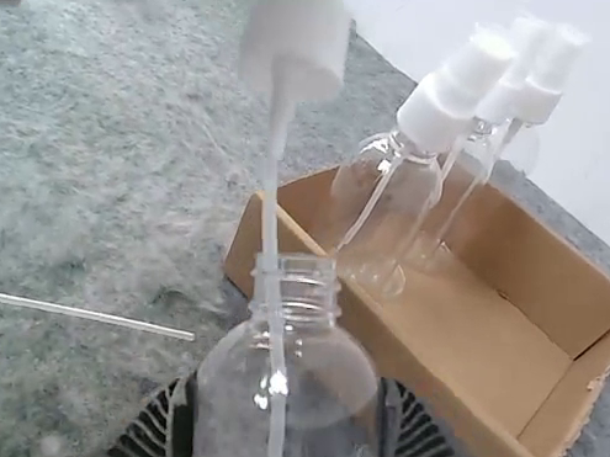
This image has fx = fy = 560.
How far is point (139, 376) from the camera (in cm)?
21.6
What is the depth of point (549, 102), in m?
0.239
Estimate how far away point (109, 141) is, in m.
0.295
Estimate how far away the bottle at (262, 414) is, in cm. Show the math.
Actual span ≈ 3.9 cm
Opposite edges: (197, 414), (376, 414)
Span in pixels = 376 - 197 = 179 px
Distance = focal length · actual span / span in pixels = 560 · 3.9 / 179 = 12.2 cm
